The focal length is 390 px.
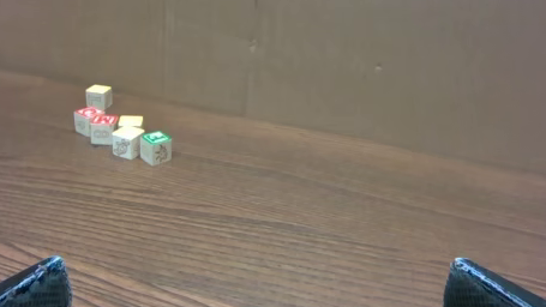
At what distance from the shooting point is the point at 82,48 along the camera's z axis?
0.665 metres

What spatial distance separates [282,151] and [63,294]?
1.540ft

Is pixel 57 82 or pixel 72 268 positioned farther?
pixel 57 82

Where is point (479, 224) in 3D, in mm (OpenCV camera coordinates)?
(235, 81, 457)

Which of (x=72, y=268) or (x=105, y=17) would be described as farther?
(x=105, y=17)

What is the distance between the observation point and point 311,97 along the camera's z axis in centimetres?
61.4

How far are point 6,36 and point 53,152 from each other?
380mm

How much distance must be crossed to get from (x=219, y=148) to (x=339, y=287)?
0.876ft

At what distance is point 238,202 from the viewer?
436 millimetres

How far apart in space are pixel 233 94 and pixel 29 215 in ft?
1.168

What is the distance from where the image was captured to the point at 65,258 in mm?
331

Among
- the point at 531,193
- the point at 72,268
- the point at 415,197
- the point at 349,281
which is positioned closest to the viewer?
the point at 72,268

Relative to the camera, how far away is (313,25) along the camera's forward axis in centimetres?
56.5

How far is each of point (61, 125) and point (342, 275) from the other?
0.436m

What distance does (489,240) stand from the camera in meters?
0.434

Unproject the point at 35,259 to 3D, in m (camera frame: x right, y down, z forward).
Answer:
(-0.203, 0.091, 0.325)

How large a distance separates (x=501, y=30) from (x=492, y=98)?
0.310 ft

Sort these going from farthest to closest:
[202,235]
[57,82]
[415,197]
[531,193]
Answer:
[57,82] → [531,193] → [415,197] → [202,235]

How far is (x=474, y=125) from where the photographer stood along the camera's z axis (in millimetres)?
579

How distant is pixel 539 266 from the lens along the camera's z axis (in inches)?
16.02

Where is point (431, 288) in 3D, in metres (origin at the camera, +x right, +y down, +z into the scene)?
(0.141, 0.120, 0.359)

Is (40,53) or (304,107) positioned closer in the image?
(304,107)

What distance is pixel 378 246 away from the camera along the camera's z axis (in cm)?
40.1
